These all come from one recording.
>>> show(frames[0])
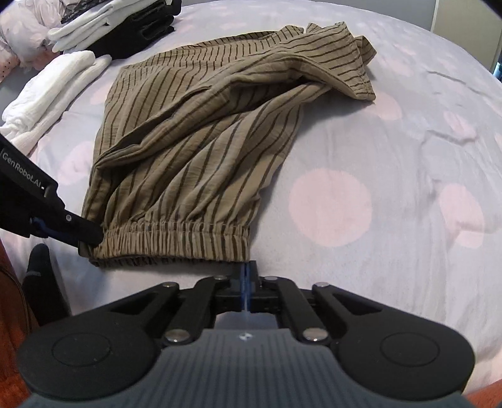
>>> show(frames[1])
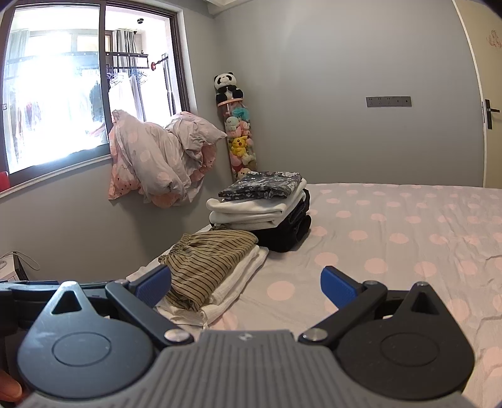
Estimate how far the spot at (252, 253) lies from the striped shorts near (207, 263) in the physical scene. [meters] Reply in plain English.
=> About 0.153 m.
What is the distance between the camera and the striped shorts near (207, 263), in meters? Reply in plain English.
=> Somewhere near 0.519 m.
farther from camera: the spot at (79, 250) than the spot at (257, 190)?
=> Yes.
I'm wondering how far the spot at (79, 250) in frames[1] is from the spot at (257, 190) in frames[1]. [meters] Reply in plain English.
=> Best guess: 1.160 m.
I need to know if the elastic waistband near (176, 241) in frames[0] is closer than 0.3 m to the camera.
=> Yes.
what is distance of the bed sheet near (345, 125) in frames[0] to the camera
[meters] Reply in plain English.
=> Depth: 0.223 m.
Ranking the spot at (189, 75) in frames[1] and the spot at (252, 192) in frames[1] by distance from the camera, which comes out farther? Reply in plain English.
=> That's the spot at (189, 75) in frames[1].
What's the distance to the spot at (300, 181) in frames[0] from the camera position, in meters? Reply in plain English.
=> Roughly 0.189 m from the viewpoint.
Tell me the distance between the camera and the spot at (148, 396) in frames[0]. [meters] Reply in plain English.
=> Roughly 0.033 m.
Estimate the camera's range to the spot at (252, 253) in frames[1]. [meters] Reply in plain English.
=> It's 0.631 m away.
